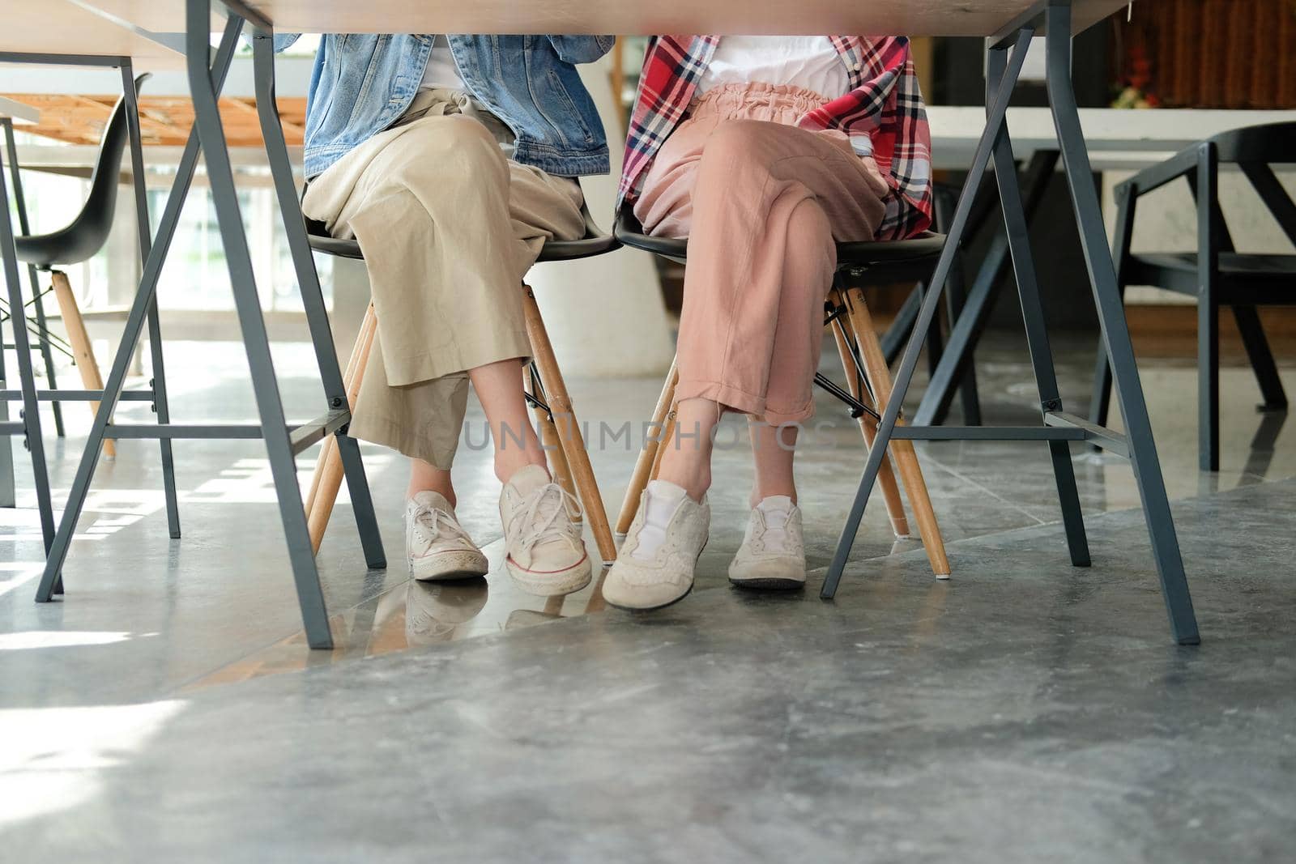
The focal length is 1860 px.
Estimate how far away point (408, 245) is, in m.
2.557
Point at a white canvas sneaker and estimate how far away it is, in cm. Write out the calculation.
Pixel: (658, 550)
Edge pixels: (630, 608), (686, 492)
Span in the image = sqrt((686 - 630)**2 + (608 - 492)**2) = 129 px
Real span ~ 17.2 cm
Distance = focal length * real span / span in the image = 1860 * 17.2 / 129 = 248.0 cm
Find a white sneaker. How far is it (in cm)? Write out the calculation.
Pixel: (542, 535)
Edge pixels: (520, 469), (560, 593)
Span in the image = sqrt((560 - 520)**2 + (593 - 469)**2) = 130 px
Real span ~ 17.8 cm
Distance = focal length * real span / span in the image = 1860 * 17.8 / 130 = 254.7 cm
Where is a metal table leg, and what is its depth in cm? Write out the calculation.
Pixel: (130, 336)
Edge pixels: (42, 600), (239, 19)
Span in the image = sqrt((239 - 42)**2 + (600 - 19)**2) = 613 px
Real span ~ 83.7 cm
Distance = focal length * real span / span in the image = 1860 * 83.7 / 613 = 254.0 cm
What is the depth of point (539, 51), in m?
2.905
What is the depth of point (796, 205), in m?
2.585
